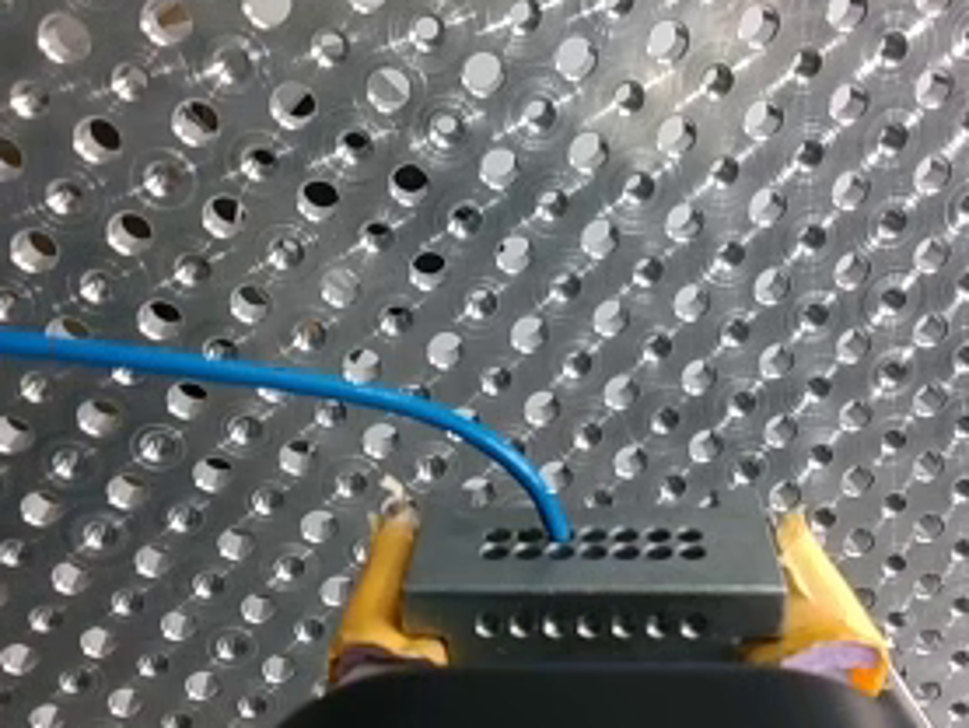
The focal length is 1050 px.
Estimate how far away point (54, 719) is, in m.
0.28
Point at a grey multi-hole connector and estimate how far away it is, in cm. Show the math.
Pixel: (662, 589)
Endpoints: (407, 583), (785, 588)
Span in pixels = sqrt((785 - 407)**2 + (588 - 583)**2) = 378 px
Real span ~ 4.1 cm
Distance from the camera = focal length * real span / span in pixels = 1050 * 4.1 / 378 = 11.4 cm
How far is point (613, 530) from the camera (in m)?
0.12
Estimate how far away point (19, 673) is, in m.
0.27
